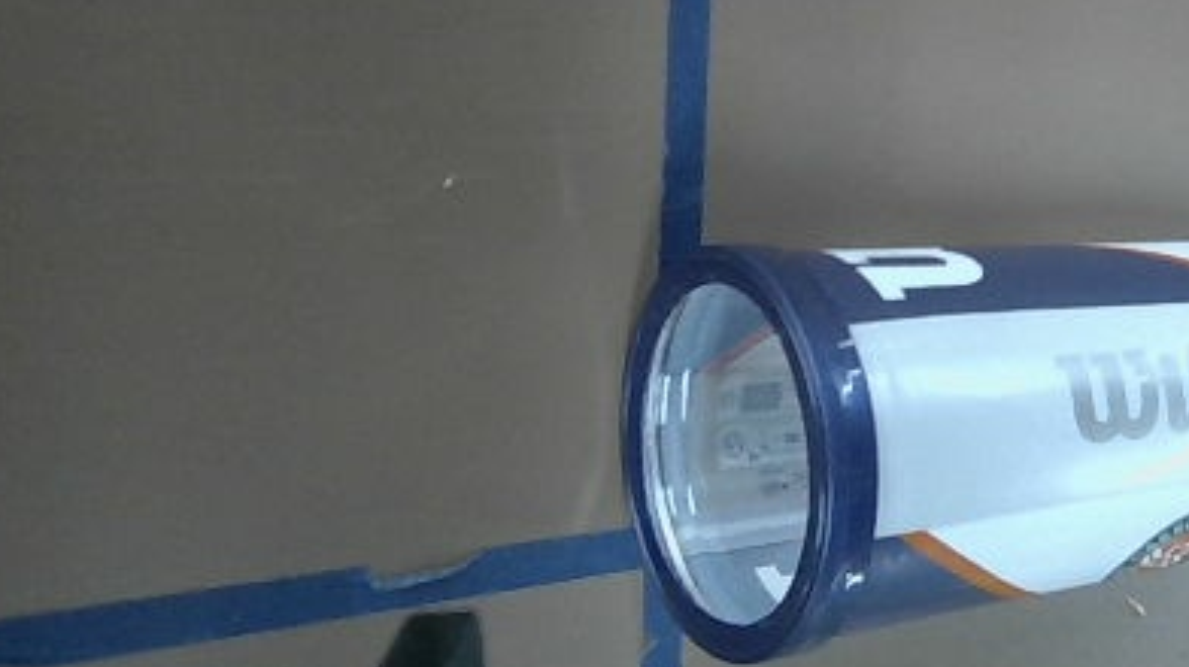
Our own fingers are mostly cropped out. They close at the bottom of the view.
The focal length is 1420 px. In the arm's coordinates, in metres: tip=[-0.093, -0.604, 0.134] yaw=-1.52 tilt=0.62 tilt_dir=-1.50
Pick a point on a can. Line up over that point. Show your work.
Can: at (914, 429)
Spot straight below the gripper: (452, 380)
Gap right in the image ≈ 0.054 m
Gap up in the image ≈ -0.002 m
Image right, in the arm's axes = (cos(yaw), sin(yaw)) = (cos(-1.52), sin(-1.52)) = (0.051, -0.999)
Image up, in the arm's axes = (-sin(yaw), cos(yaw)) = (0.999, 0.051)
Move = gap right × image right + gap up × image up = 0.054 × (0.051, -0.999) + (-0.002) × (0.999, 0.051) = (0.001, -0.054) m
New position = tip + move = (-0.093, -0.604) + (0.001, -0.054) = (-0.092, -0.658) m
Distance to move = √(0.001² + (-0.054)²) = 0.054 m
Lined up to begin with (within 0.02 m)? 0.054 ≥ 0.02, so no
